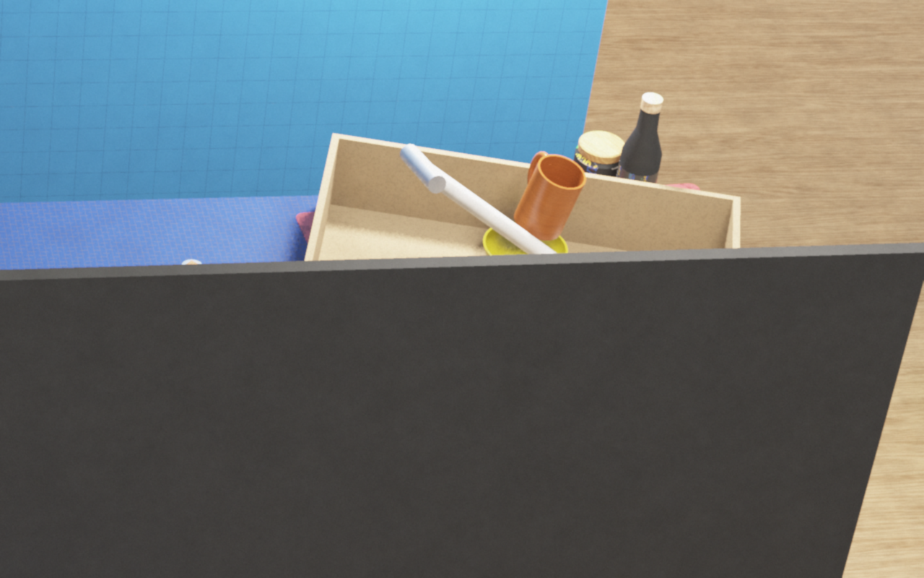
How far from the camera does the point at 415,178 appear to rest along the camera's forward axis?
4.294 meters

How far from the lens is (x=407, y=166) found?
4284mm

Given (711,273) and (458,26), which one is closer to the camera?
(711,273)

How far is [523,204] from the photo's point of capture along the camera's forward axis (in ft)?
13.692

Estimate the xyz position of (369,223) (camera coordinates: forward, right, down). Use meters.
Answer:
(4.306, -0.136, -0.096)

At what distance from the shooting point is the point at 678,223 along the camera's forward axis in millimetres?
4302

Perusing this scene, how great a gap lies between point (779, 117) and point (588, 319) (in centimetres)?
308.9

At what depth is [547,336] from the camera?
3458 mm

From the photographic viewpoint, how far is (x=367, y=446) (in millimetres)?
3497

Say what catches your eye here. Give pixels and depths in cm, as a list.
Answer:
- mug [549, 195]: 413.3 cm

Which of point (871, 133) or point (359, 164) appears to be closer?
point (359, 164)

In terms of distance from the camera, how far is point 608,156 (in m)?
4.347

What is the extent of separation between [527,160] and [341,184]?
605mm

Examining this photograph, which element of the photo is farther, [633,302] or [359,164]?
[359,164]

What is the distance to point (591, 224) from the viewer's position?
431.5 centimetres

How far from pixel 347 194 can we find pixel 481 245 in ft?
0.692

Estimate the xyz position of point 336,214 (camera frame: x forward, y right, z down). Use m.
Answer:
(4.315, -0.184, -0.110)

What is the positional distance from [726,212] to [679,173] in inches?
76.86
